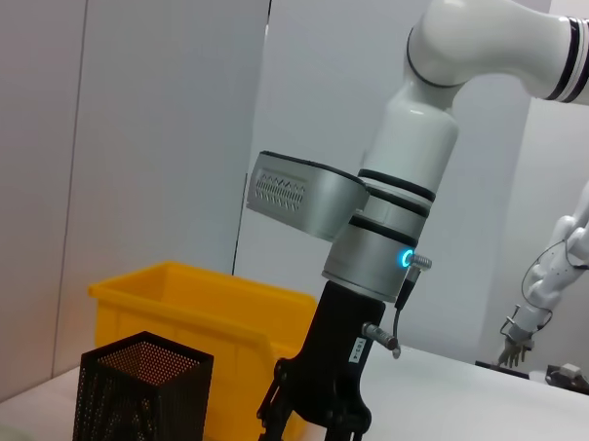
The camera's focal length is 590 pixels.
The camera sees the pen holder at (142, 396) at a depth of 408 mm.
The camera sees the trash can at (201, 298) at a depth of 663 mm.
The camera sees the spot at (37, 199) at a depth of 550 mm.
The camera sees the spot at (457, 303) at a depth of 901 mm.
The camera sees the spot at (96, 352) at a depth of 442 mm.
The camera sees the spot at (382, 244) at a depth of 390 mm.
